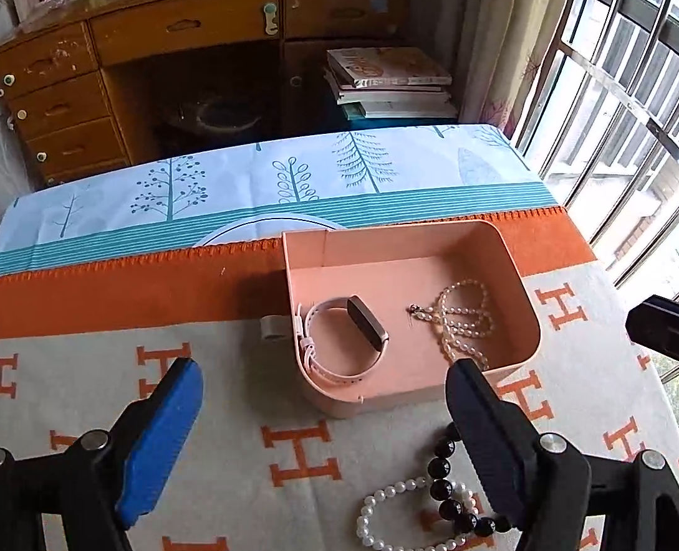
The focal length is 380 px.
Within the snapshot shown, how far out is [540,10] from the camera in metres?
0.460

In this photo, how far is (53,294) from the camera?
0.942ft

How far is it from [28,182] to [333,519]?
4.738 feet

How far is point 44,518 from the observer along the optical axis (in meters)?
0.180

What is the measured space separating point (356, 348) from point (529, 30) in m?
0.608

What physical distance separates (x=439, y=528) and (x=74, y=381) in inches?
11.70

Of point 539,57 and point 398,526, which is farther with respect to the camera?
point 539,57

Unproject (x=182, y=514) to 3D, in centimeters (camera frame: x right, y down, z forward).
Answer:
(-10.3, 16.3, 20.7)

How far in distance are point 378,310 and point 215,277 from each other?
0.455ft

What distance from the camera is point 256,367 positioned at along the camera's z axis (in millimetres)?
274

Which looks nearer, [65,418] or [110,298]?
[65,418]

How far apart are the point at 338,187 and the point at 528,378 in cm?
25.7

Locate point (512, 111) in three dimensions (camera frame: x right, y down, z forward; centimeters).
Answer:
(33.6, -31.2, 63.6)

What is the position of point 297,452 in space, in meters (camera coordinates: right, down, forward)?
(-0.028, 0.121, 0.241)

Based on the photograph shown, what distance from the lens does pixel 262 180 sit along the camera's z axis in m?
0.386

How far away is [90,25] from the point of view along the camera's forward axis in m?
0.654

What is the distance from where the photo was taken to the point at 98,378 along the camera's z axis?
0.829 ft

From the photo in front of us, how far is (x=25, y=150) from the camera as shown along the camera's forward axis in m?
0.950

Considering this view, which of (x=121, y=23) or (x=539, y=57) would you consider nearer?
(x=539, y=57)

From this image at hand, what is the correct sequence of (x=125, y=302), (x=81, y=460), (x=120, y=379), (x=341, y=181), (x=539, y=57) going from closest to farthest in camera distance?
1. (x=81, y=460)
2. (x=120, y=379)
3. (x=125, y=302)
4. (x=341, y=181)
5. (x=539, y=57)

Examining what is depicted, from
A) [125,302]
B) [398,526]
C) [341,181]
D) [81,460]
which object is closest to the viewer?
[81,460]

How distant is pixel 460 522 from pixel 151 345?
0.262 m

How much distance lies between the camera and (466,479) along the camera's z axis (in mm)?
235
